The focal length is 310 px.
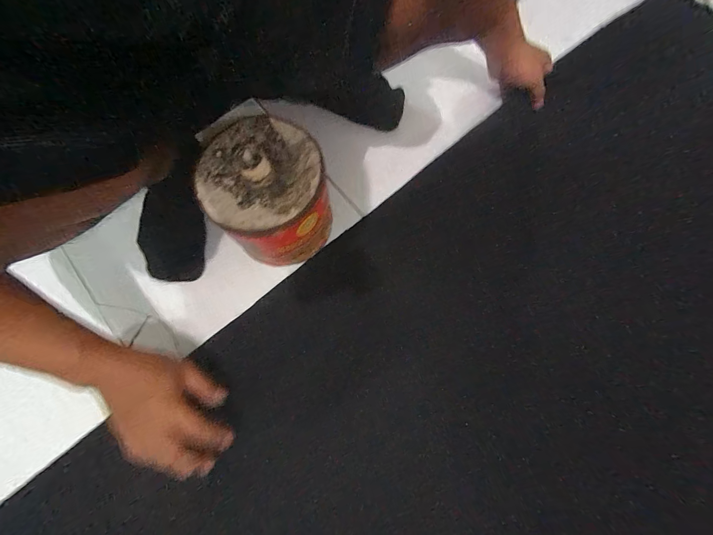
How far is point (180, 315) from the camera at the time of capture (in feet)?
1.513

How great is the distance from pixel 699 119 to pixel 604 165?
0.214 m

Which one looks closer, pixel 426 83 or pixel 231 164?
pixel 231 164

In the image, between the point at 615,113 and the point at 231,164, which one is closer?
the point at 231,164

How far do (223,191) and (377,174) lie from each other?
0.264 metres

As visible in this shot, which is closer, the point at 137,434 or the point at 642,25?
the point at 137,434

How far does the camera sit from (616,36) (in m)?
0.794

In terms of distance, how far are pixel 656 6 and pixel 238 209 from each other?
3.384 ft

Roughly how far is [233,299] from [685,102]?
1.018 m

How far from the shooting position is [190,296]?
0.468m

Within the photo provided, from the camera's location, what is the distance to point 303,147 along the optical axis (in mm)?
359

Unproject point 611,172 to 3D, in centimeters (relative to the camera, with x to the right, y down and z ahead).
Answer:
(69.0, -25.6, 83.7)

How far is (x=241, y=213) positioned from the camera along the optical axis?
1.127 feet

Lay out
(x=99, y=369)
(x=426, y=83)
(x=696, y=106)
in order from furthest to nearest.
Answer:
(x=696, y=106) > (x=426, y=83) > (x=99, y=369)

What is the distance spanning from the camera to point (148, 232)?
47.7 cm

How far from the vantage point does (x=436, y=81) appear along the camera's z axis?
0.557 meters

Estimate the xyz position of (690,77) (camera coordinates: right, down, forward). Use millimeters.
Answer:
(715, -408, 661)

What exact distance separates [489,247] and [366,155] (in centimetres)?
26.5

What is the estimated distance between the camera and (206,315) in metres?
0.461

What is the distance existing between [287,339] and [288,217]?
22.3 cm

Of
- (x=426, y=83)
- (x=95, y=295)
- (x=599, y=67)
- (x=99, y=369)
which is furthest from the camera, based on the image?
(x=599, y=67)

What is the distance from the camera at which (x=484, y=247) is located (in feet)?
1.785

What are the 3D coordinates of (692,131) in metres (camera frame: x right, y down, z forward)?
(0.721, -0.293, 0.663)
